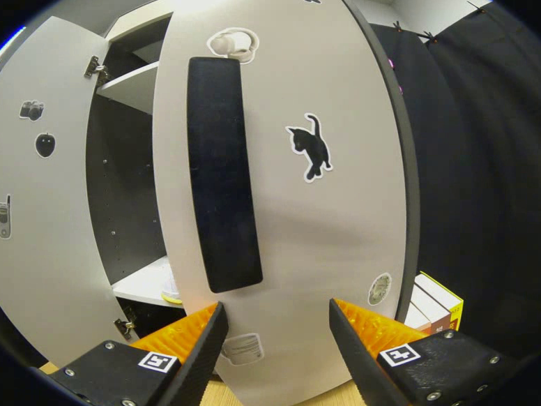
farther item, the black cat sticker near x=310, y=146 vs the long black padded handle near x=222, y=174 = The black cat sticker.
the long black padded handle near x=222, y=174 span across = 35 mm.
